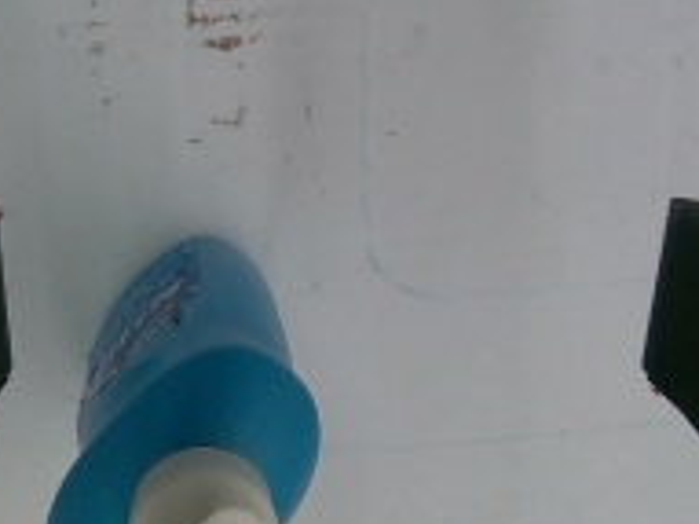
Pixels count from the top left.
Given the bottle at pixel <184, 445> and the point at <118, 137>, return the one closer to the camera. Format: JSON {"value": "bottle at pixel <184, 445>"}
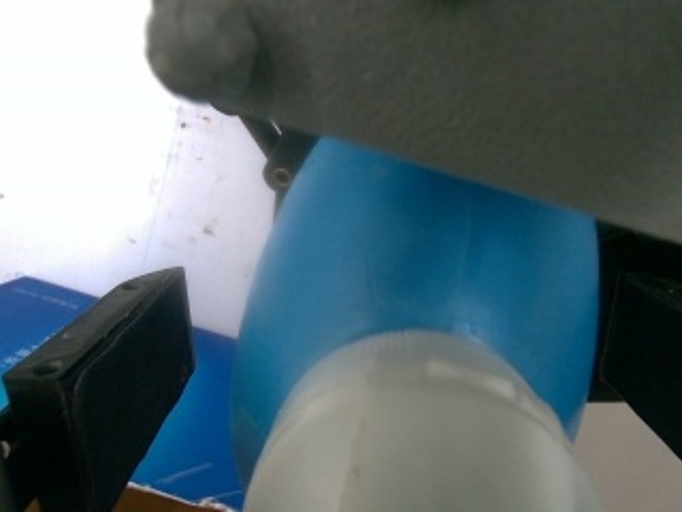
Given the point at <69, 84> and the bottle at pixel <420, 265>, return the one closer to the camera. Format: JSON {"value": "bottle at pixel <420, 265>"}
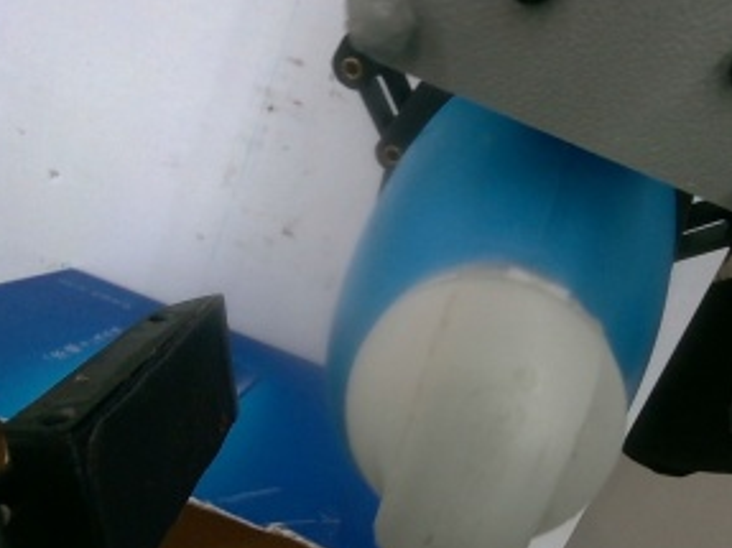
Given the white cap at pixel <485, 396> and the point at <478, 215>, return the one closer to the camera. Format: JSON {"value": "white cap at pixel <485, 396>"}
